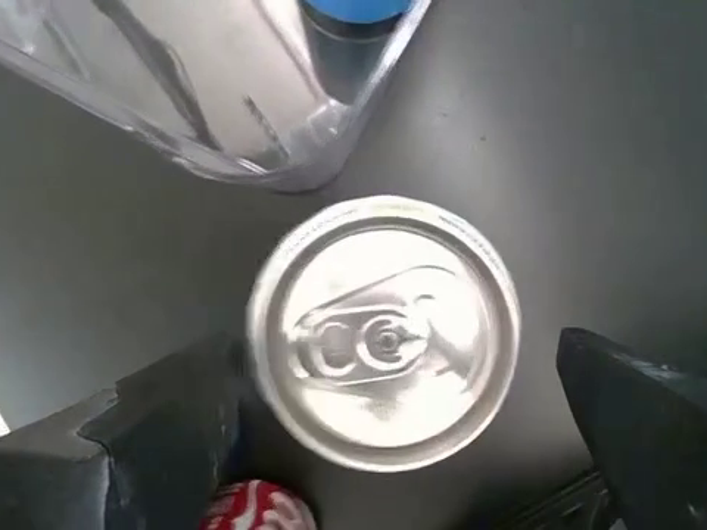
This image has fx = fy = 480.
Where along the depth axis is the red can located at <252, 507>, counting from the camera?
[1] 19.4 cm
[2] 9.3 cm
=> [1] 19.4 cm
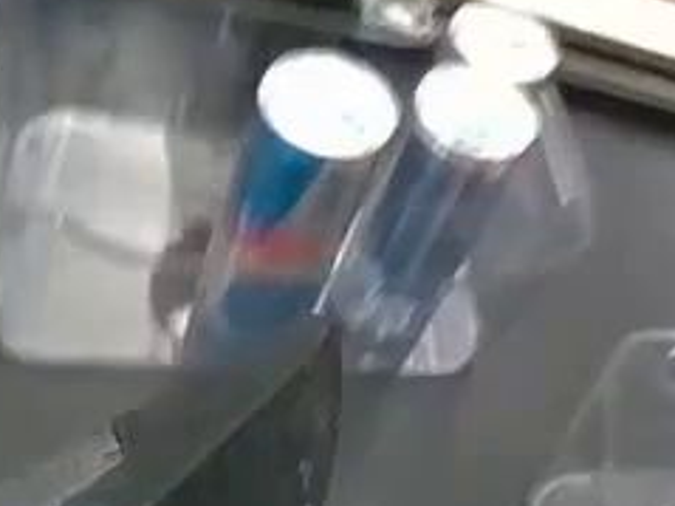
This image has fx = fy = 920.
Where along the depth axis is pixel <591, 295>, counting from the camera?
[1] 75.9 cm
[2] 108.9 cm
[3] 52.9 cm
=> [3] 52.9 cm
